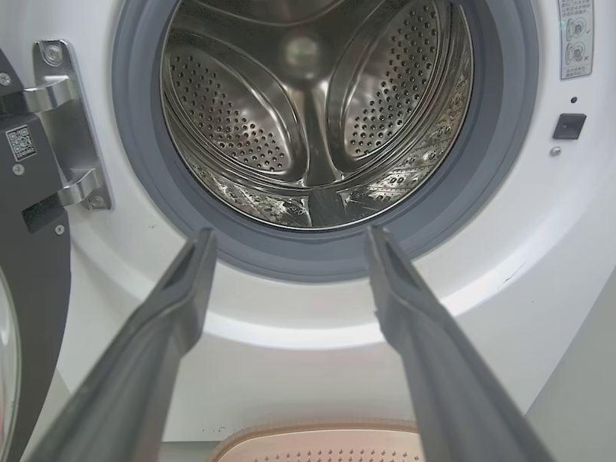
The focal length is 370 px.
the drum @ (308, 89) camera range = 667 millimeters
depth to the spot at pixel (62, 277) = 298 millimeters
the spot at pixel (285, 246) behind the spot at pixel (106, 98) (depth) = 124 millimeters
